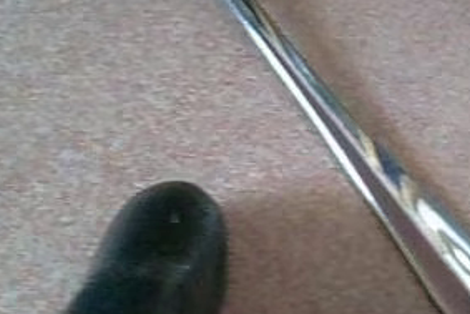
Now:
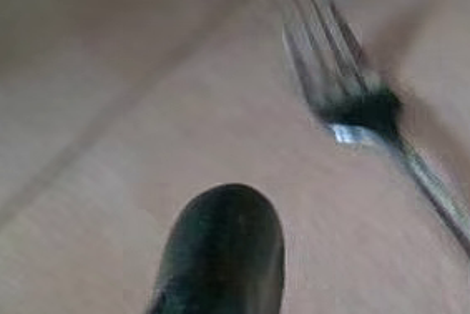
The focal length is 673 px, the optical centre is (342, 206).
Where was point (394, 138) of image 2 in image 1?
moved
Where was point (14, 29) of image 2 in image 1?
out of view
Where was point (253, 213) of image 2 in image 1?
on the gripper
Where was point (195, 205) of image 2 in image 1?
on the gripper
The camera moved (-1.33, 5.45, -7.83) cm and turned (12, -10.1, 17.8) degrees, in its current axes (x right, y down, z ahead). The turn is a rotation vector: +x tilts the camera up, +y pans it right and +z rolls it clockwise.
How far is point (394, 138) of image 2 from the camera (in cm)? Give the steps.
Same point in image 1: it moved, so can't triangulate
Estimated depth ≈ 18.6 cm
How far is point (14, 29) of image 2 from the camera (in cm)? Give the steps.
Same point in image 1: out of view, so can't triangulate
Estimated depth ≈ 24.5 cm
